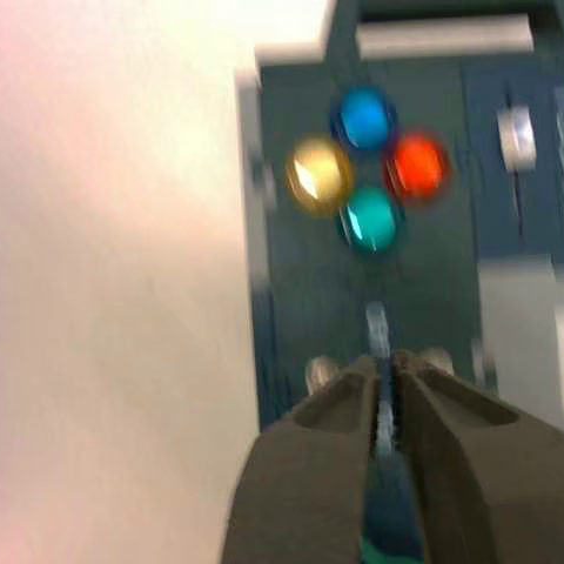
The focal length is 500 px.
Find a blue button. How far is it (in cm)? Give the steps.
Pixel: (367, 116)
Edges: (354, 147), (377, 91)
Size in the image = √((377 − 354)² + (147 − 91)²) = 61 px
Actual size ≈ 3.0 cm
Distance from the camera = focal length × actual size / size in the image = 500 × 3.0 / 61 = 24.6 cm
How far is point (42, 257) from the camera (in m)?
0.325
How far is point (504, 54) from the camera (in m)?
0.246
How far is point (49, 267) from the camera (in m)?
0.325
